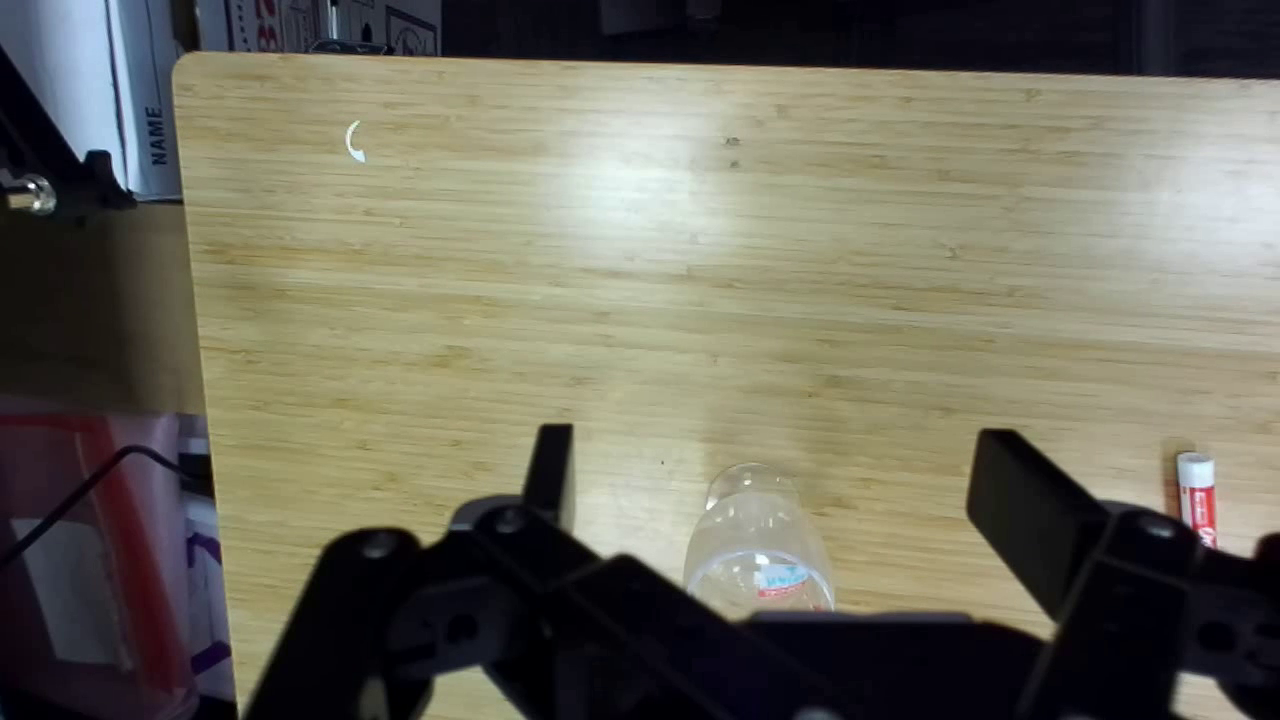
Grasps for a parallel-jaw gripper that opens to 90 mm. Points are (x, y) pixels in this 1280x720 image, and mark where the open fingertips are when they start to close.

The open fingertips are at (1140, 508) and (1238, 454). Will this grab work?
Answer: Yes

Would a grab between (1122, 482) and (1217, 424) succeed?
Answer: No

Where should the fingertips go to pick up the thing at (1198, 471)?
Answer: [[1153, 486], [1217, 478]]

